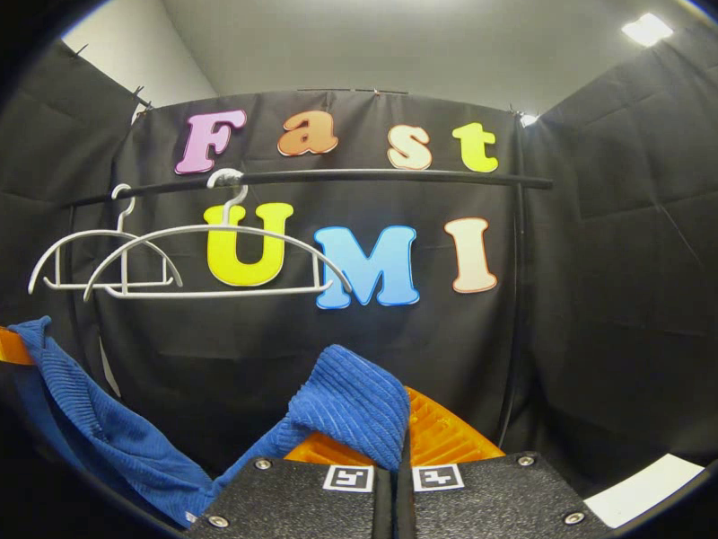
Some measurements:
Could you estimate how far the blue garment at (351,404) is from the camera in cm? 11.0 cm.
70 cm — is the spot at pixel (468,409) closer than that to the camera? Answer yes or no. No.
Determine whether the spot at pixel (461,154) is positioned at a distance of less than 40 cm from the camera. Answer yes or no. No.
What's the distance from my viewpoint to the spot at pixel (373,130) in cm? 97.7 cm.
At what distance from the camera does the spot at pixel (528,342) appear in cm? 87.1 cm.
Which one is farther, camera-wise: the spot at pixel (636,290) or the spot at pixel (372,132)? The spot at pixel (372,132).
